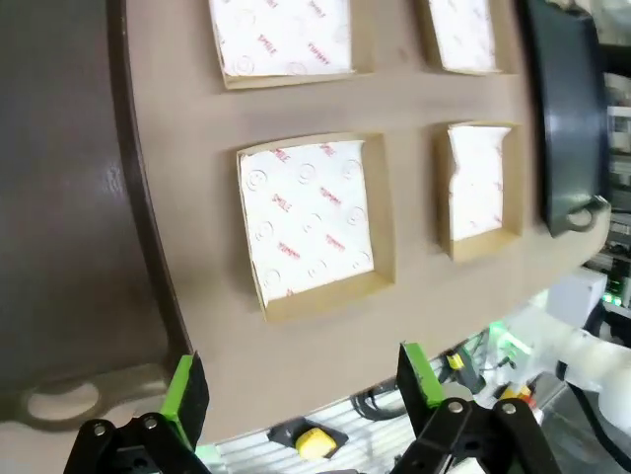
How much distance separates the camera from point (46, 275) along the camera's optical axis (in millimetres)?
234

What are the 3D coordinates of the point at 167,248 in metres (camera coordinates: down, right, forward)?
(0.003, -0.115, 0.275)

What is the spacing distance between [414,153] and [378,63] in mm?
99

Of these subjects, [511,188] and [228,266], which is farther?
[511,188]

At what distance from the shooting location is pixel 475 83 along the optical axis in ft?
1.202

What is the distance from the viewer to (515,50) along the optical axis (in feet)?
1.258

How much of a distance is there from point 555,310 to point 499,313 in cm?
177.0

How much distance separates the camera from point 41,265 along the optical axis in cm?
23.1

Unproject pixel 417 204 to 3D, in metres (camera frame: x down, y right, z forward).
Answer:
(-0.041, 0.114, 0.365)

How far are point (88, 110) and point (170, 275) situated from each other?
0.149m

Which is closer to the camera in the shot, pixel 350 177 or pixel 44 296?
pixel 44 296

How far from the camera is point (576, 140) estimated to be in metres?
0.479

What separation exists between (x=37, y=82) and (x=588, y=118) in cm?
79.6

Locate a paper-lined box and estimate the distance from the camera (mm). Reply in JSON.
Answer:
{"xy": [311, 222], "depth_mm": 320}

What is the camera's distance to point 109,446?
8.1cm

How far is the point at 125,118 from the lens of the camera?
0.234 meters

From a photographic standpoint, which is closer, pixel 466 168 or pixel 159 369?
pixel 159 369

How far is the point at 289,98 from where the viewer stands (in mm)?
288
